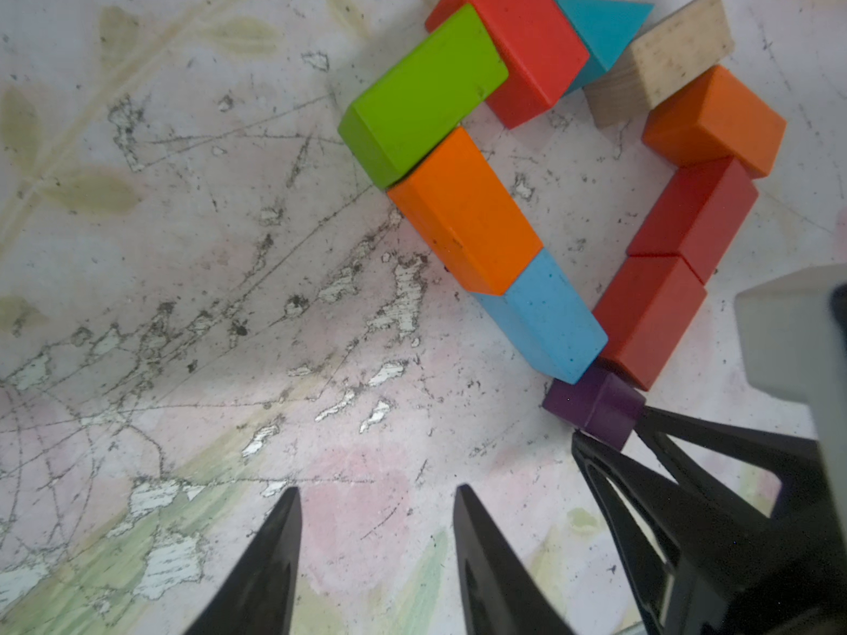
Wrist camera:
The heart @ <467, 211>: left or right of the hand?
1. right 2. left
1.

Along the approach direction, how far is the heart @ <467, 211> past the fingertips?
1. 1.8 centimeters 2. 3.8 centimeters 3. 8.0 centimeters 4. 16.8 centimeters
3.

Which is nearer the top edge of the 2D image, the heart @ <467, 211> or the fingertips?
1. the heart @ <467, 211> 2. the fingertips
1.

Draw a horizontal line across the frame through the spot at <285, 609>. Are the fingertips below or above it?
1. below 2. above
2.

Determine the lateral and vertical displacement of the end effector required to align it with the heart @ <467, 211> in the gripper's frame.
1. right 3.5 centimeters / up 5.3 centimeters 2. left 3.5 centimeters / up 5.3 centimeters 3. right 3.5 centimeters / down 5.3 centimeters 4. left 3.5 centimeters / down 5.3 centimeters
1.

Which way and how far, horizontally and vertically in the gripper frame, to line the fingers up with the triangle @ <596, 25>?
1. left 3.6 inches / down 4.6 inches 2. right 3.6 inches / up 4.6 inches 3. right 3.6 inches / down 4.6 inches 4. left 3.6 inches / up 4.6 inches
2.

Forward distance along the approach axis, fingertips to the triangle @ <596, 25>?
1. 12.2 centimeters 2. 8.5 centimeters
1.

